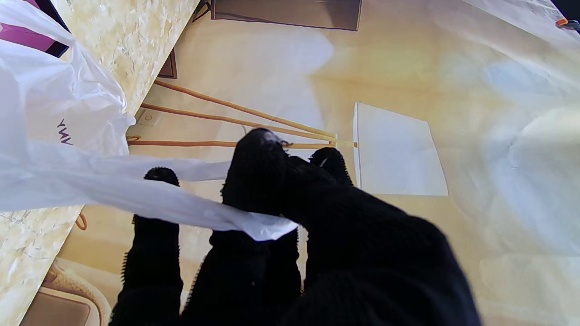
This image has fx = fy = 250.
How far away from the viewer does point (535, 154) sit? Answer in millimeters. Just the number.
500
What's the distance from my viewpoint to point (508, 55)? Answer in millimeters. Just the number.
632
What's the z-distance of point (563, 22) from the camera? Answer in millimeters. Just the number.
784
